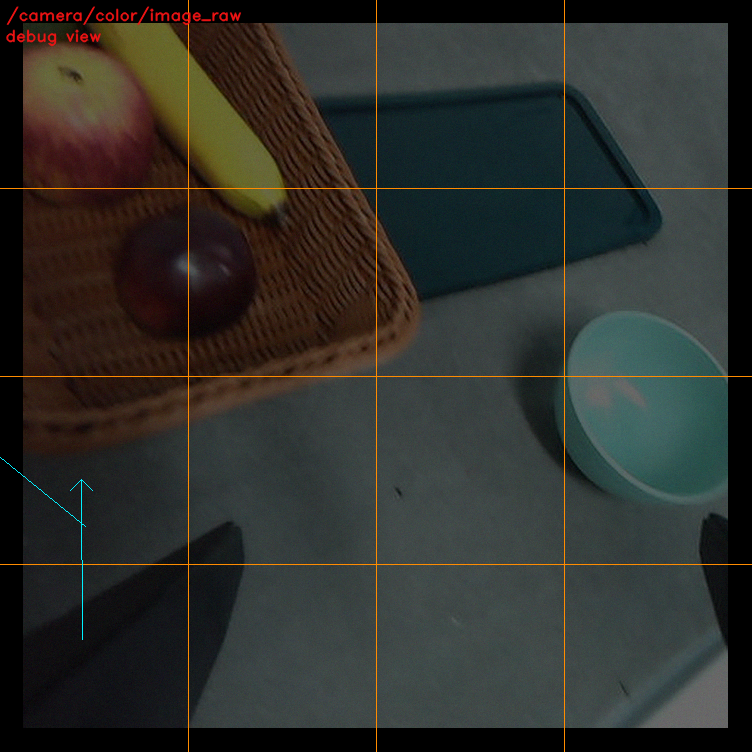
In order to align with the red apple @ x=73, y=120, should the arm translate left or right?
left
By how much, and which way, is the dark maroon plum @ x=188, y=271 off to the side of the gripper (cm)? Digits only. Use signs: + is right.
-12.8
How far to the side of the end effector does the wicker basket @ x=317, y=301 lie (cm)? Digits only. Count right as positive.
-9.0
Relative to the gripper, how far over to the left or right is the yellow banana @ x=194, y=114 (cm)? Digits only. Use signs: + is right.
-15.1
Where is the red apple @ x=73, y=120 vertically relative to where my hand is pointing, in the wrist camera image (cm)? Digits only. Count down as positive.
-7.4
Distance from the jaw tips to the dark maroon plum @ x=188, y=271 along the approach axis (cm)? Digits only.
19.0
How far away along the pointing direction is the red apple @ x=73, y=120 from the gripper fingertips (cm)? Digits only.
22.0
